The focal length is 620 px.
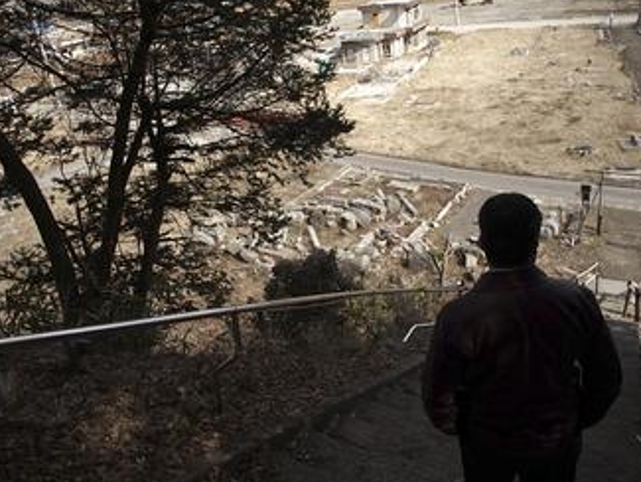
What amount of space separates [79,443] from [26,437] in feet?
0.96

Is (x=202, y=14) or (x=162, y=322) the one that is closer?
(x=162, y=322)

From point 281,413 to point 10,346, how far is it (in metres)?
2.02

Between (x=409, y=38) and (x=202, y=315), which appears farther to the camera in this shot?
(x=409, y=38)

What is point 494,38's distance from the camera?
1809 inches

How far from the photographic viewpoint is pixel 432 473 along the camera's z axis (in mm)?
4397

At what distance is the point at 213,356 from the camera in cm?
582

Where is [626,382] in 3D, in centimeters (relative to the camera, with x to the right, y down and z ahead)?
(312, 144, 613)

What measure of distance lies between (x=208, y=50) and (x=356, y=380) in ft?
17.1

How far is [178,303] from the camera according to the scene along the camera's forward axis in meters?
9.43

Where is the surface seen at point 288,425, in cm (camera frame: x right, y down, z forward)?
(-18, 121, 441)

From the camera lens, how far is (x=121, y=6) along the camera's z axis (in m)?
7.87

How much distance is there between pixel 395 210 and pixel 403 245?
9.03ft

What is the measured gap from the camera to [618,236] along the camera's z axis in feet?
55.3

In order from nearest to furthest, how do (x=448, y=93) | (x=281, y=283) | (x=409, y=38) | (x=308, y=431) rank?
(x=308, y=431) < (x=281, y=283) < (x=448, y=93) < (x=409, y=38)

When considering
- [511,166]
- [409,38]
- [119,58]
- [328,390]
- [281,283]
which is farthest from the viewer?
[409,38]

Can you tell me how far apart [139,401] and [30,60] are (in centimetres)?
454

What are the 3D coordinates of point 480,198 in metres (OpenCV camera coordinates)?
(5.29, -1.41, 19.88)

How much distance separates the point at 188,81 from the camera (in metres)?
9.16

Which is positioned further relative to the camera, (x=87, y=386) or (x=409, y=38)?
(x=409, y=38)

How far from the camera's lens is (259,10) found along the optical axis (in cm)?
855

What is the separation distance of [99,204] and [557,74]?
101 feet

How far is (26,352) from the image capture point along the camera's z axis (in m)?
6.22
